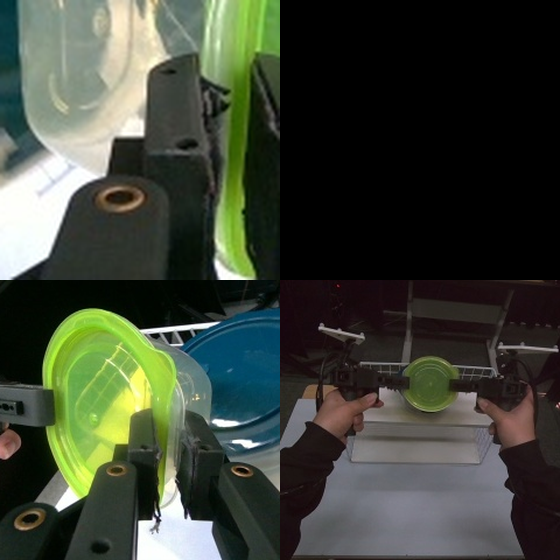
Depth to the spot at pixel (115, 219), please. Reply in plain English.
6.8 centimeters.
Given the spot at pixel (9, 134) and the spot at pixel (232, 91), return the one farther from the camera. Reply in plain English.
The spot at pixel (9, 134) is further.
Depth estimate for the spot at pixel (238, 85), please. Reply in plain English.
Approximately 10.9 centimeters.
